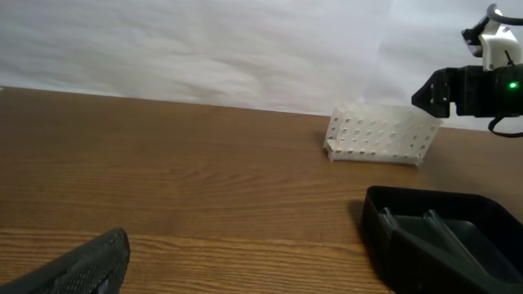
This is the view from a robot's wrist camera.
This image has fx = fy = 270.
Is the rack at (382, 134) on the left or right of the gripper as seen in the photo?
A: right
B: left
A

Find the depth of the rack at (382, 134).
A: 0.46 meters
B: 0.27 meters
A

